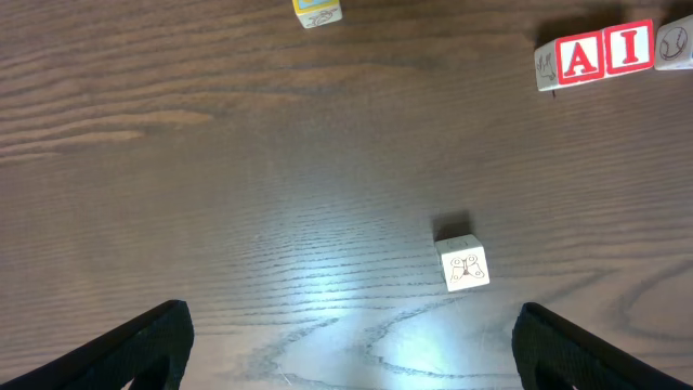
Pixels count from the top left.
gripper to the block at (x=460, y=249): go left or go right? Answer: right
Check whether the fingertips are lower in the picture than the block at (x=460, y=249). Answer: yes
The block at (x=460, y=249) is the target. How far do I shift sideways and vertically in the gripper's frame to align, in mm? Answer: right by 79 millimetres, then down by 71 millimetres
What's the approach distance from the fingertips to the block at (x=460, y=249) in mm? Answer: 135 millimetres
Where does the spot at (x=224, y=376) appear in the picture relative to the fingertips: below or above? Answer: below
